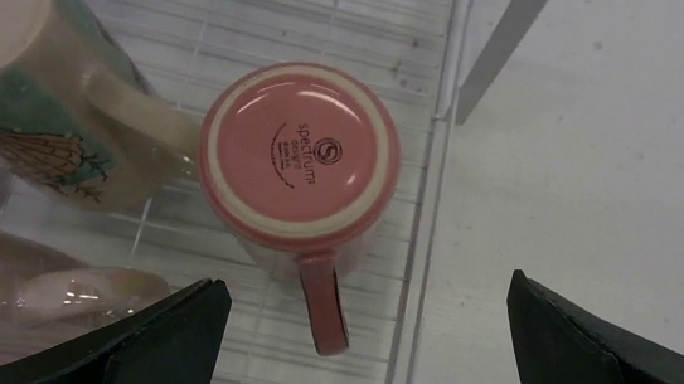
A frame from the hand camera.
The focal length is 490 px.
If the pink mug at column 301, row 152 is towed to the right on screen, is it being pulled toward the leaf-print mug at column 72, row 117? no
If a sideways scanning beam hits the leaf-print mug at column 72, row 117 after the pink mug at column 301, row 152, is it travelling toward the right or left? left
